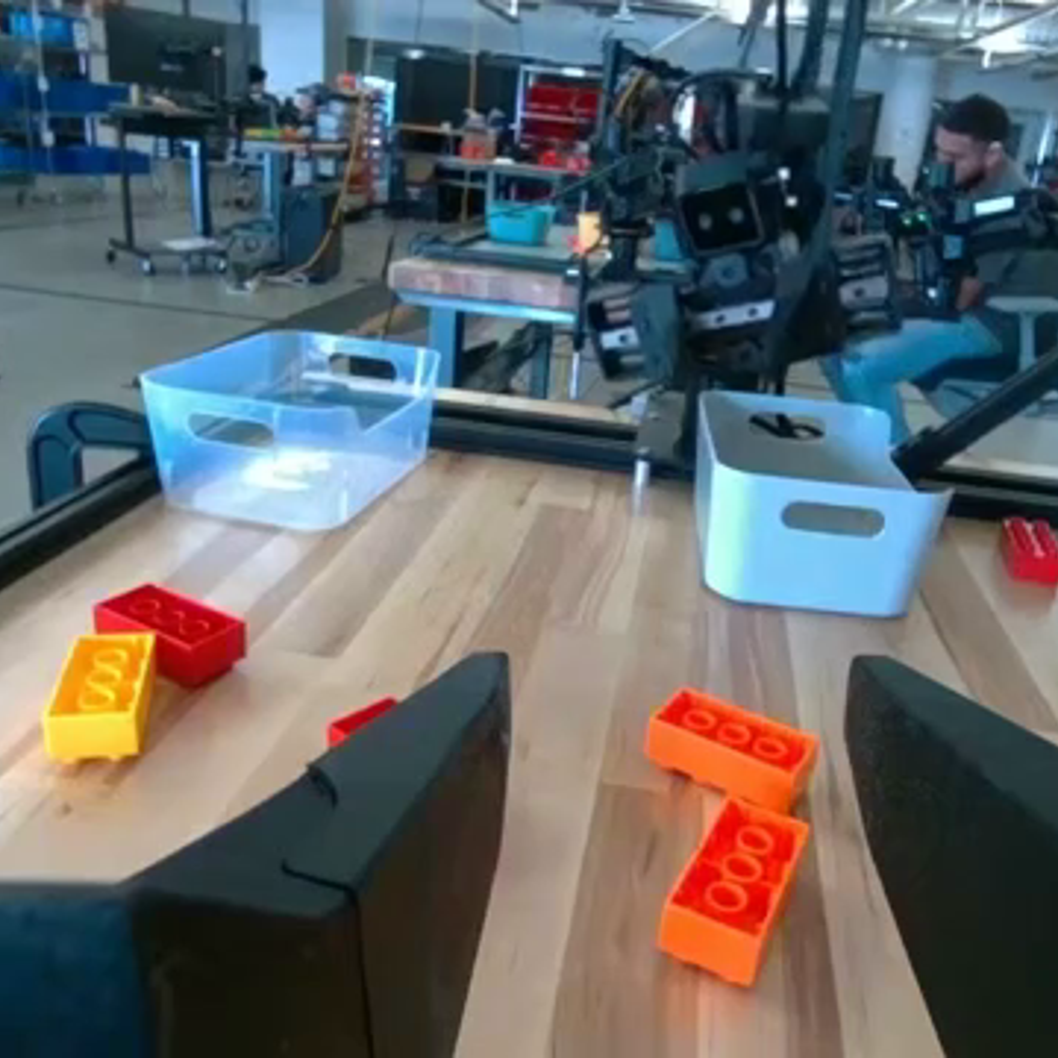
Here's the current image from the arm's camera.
### How far into the scene is the red block @ (201, 633), counting from the camera?
[1] 42.6 cm
[2] 22.1 cm
[1]

### Width of the orange block @ (724, 906) greater than 2 cm?
[1] No
[2] Yes
[2]

### please estimate depth for the orange block @ (724, 906)
[1] 31.2 cm
[2] 54.2 cm
[3] 18.0 cm
[1]

